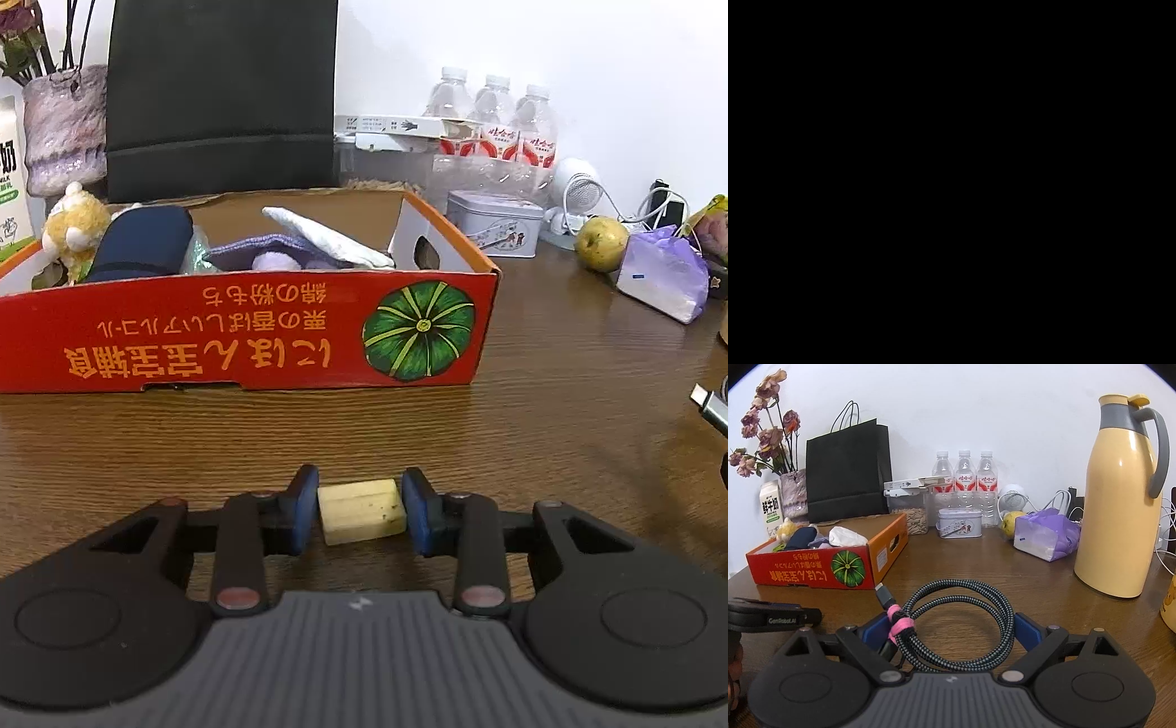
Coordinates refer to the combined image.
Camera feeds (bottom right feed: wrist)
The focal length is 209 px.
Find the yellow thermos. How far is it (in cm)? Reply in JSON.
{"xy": [1120, 509], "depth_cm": 20.1}
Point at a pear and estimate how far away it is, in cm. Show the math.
Position in the image: (1009, 526)
Edge pixels: (1004, 534), (1017, 511)
Span in pixels = √((1017 − 1004)² + (534 − 511)²) = 26 px
Actual span ≈ 6.1 cm
Distance from the camera = focal length × actual span ÷ span in pixels = 209 × 6.1 ÷ 26 = 49.0 cm
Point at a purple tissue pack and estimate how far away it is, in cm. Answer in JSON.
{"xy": [1047, 537], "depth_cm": 35.3}
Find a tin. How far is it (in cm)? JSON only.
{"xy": [959, 526], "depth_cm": 49.0}
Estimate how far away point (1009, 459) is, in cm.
54.3
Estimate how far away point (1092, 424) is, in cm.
46.0
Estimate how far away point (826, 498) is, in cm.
48.4
